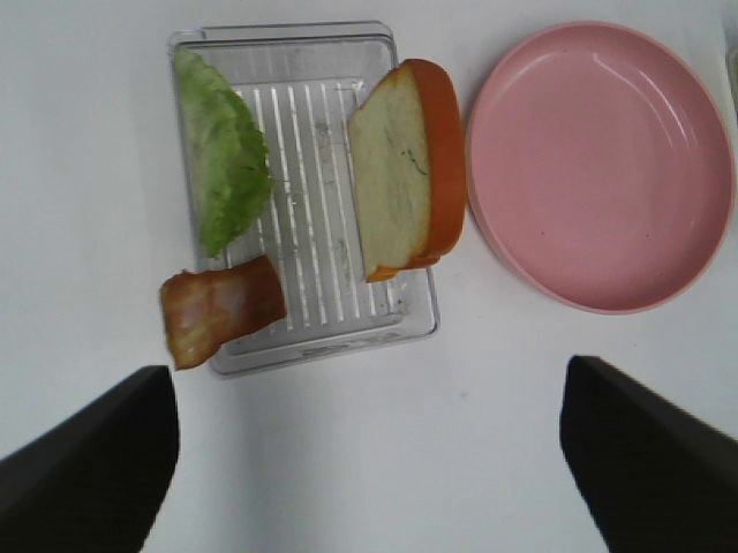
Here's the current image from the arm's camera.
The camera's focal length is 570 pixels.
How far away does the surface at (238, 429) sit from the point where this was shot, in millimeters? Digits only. 349
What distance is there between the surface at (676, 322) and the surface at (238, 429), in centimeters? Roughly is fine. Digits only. 33
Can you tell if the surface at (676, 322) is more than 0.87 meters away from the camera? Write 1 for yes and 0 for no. 0
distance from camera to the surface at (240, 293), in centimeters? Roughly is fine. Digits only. 35
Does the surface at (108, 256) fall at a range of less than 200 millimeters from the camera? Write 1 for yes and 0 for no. 0
